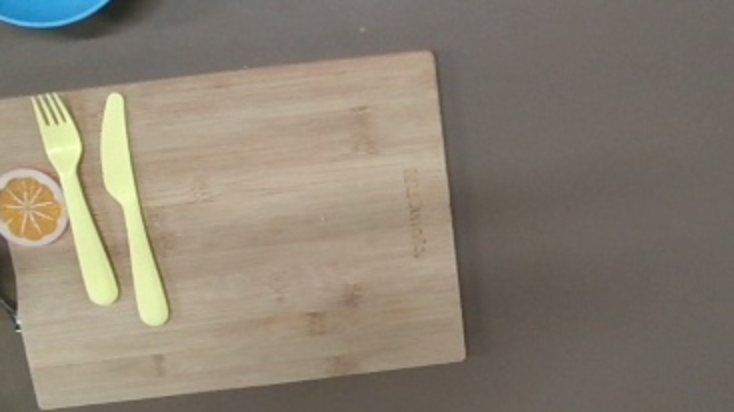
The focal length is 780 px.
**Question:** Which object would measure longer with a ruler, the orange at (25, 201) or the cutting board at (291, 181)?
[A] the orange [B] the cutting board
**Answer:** B

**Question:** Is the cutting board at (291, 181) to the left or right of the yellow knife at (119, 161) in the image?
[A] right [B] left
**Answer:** A

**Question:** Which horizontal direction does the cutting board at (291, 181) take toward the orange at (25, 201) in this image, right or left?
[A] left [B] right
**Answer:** A

